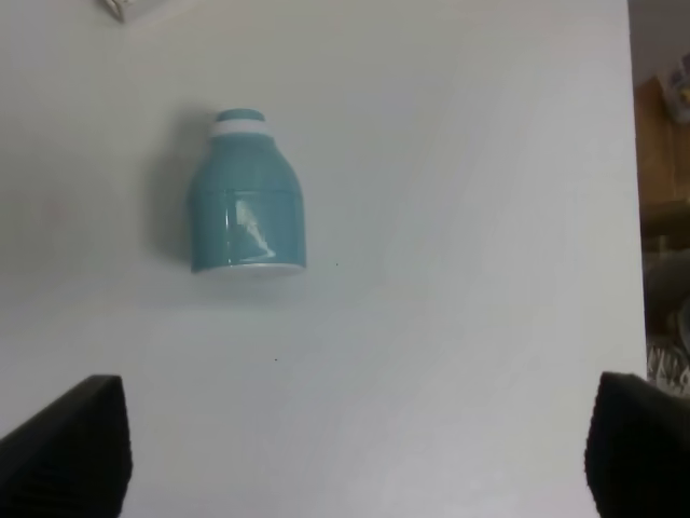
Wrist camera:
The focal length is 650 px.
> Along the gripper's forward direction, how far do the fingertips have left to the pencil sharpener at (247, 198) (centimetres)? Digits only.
20.8
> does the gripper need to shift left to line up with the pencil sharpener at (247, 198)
Yes
